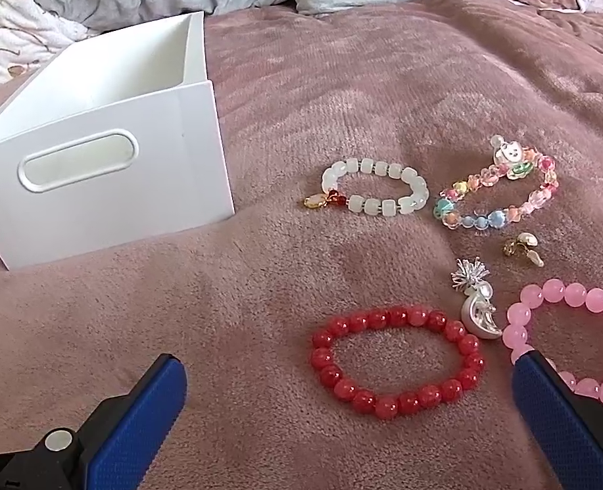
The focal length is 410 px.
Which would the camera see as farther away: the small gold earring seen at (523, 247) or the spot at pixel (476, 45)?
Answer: the spot at pixel (476, 45)
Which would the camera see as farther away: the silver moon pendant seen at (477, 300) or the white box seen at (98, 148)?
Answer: the white box
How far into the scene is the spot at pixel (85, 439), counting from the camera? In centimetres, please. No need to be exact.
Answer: 7 centimetres
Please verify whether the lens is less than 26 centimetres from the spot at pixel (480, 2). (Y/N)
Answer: N
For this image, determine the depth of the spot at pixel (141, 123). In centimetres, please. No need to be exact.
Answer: 22 centimetres
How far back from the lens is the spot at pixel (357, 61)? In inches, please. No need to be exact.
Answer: 16 inches
